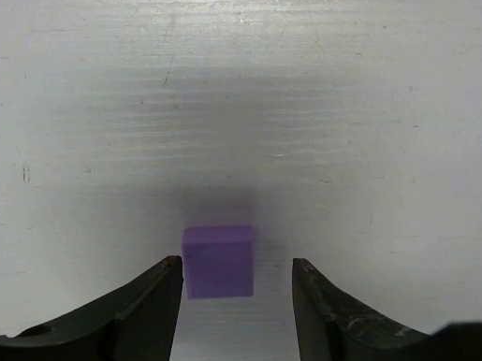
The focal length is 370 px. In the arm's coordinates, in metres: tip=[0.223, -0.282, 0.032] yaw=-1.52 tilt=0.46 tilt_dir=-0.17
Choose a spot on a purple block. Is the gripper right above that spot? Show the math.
Purple block: at (216, 252)
Spot straight below the gripper: (234, 255)
Error right in the picture ~ -0.008 m
Error up in the picture ~ 0.001 m
Picture right, in the arm's axes = (cos(yaw), sin(yaw)) = (cos(-1.52), sin(-1.52)) = (0.051, -0.999)
Picture up, in the arm's axes = (-sin(yaw), cos(yaw)) = (0.999, 0.051)
Move = error right * picture right + error up * picture up = -0.008 * (0.051, -0.999) + 0.001 * (0.999, 0.051) = (0.001, 0.008) m
New position = tip + move = (0.223, -0.282) + (0.001, 0.008) = (0.224, -0.274) m
Length of the move = sqrt(0.001**2 + 0.008**2) = 0.008 m
Lined up (within 0.02 m)? 0.008 < 0.02, so yes
